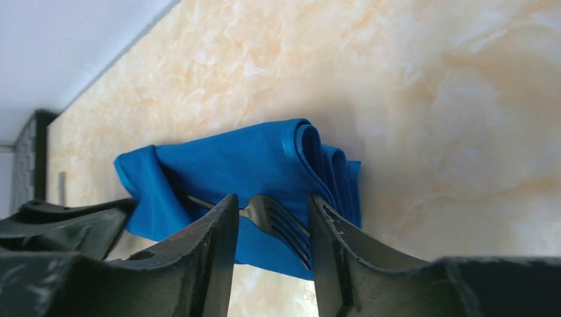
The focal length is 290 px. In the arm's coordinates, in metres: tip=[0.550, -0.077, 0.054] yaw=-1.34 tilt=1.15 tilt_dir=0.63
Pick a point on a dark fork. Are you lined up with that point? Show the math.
Dark fork: at (275, 221)
Going straight down, the gripper lands at: (288, 199)
Gap right in the image ≈ -0.010 m
Gap up in the image ≈ -0.012 m
Image right, in the arm's axes = (cos(yaw), sin(yaw)) = (cos(-1.34), sin(-1.34)) = (0.229, -0.973)
Image up, in the arm's axes = (-sin(yaw), cos(yaw)) = (0.973, 0.229)
Move = gap right × image right + gap up × image up = -0.010 × (0.229, -0.973) + (-0.012) × (0.973, 0.229) = (-0.014, 0.007) m
New position = tip + move = (0.550, -0.077) + (-0.014, 0.007) = (0.536, -0.070) m
Length of the move = √((-0.014)² + 0.007²) = 0.016 m
Lined up (within 0.02 m)? 0.016 < 0.02, so yes
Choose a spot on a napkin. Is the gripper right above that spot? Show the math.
Napkin: at (267, 158)
Going straight down, the gripper lands at: (288, 199)
Gap right in the image ≈ -0.009 m
Gap up in the image ≈ 0.023 m
Image right, in the arm's axes = (cos(yaw), sin(yaw)) = (cos(-1.34), sin(-1.34)) = (0.229, -0.973)
Image up, in the arm's axes = (-sin(yaw), cos(yaw)) = (0.973, 0.229)
Move = gap right × image right + gap up × image up = -0.009 × (0.229, -0.973) + 0.023 × (0.973, 0.229) = (0.020, 0.014) m
New position = tip + move = (0.550, -0.077) + (0.020, 0.014) = (0.570, -0.063) m
Length of the move = √(0.020² + 0.014²) = 0.024 m
Lined up (within 0.02 m)? 0.024 ≥ 0.02, so no
